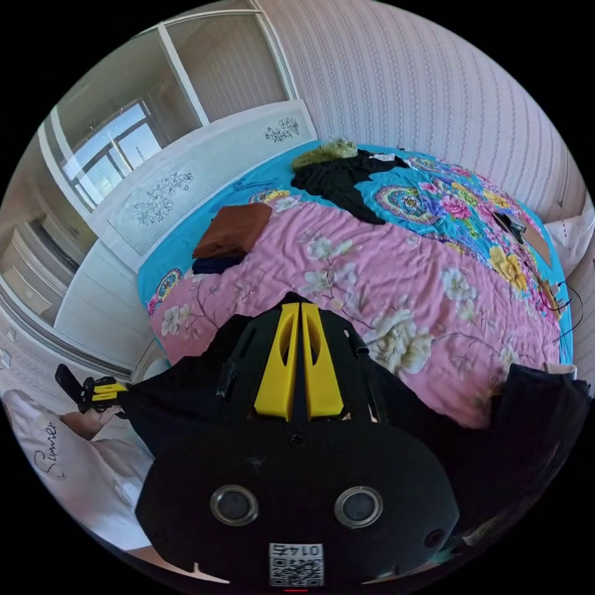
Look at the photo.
> Which sits in front relative to the camera, the spot at pixel (401, 361) or the spot at pixel (255, 162)?
A) the spot at pixel (401, 361)
B) the spot at pixel (255, 162)
A
> Give me the depth of the spot at pixel (292, 176).
A) 198.4 centimetres
B) 92.6 centimetres
B
> I need to know which is nearer the camera, the spot at pixel (339, 196) or the spot at pixel (388, 290).
A) the spot at pixel (339, 196)
B) the spot at pixel (388, 290)
B
> How much distance separates the camera from the spot at pixel (298, 203)?
A) 73.2 centimetres
B) 47.9 centimetres
A
> Camera distance of the spot at pixel (409, 168)?
A) 75.2 centimetres
B) 109.4 centimetres
C) 51.6 centimetres
A
